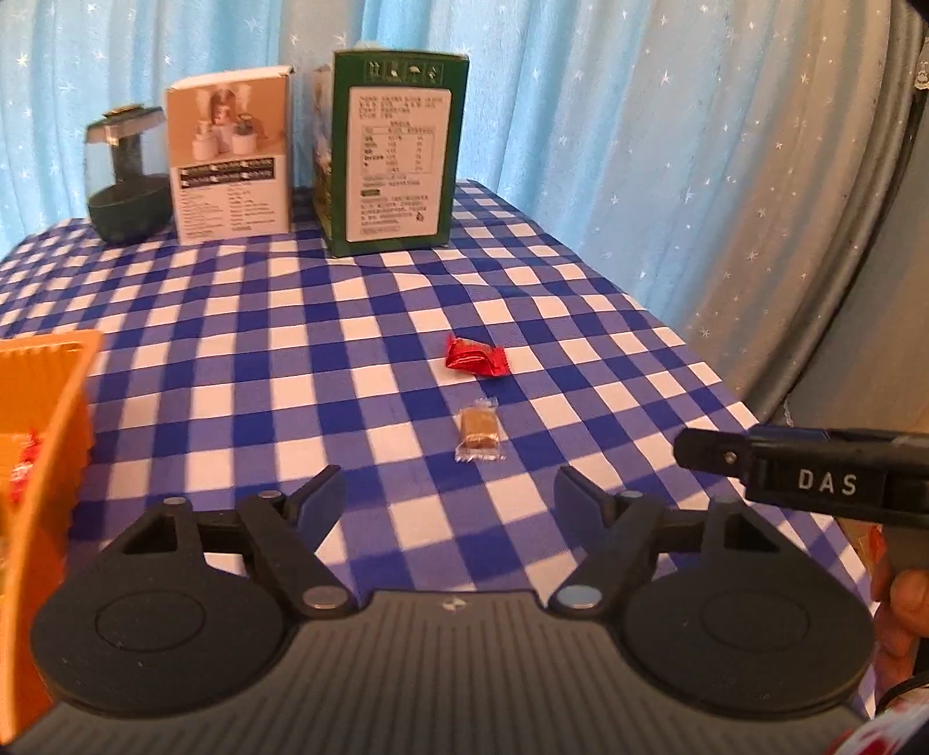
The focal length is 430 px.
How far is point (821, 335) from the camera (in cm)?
83.7
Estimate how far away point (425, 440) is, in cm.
25.5
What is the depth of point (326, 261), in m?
0.396
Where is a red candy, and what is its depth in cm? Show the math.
Position in the image: (465, 355)
Opposite edges: (446, 350), (508, 365)
Size in the image = sqrt((508 - 446)^2 + (365 - 350)^2) = 64 px
Actual size ≈ 4.6 cm
Distance from the camera = focal length * actual size / size in the image = 430 * 4.6 / 64 = 30.9 cm
